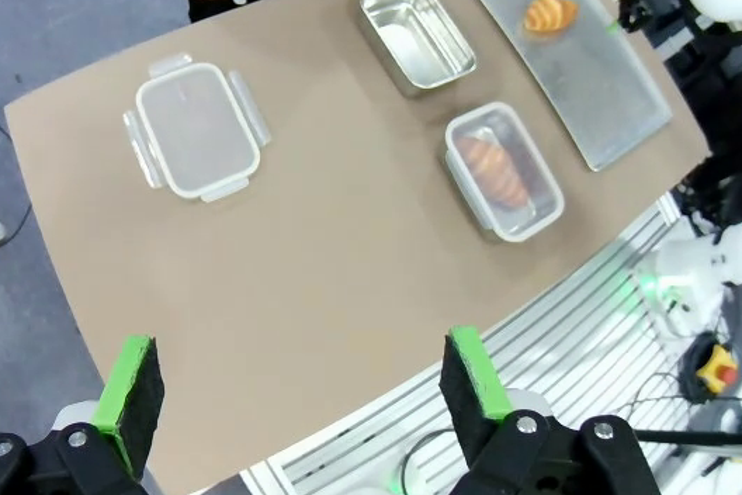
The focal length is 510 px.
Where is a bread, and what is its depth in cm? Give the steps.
Position in the image: (493, 170)
Opposite edges: (475, 137), (515, 207)
Apparent size = √((515 - 475)² + (207 - 137)²) = 81 px
Real size ≈ 12.1 cm
Depth = focal length × real size / apparent size = 510 × 12.1 / 81 = 76.2 cm
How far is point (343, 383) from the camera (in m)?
0.624
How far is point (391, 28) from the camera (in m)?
0.782
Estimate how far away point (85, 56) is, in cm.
164.1
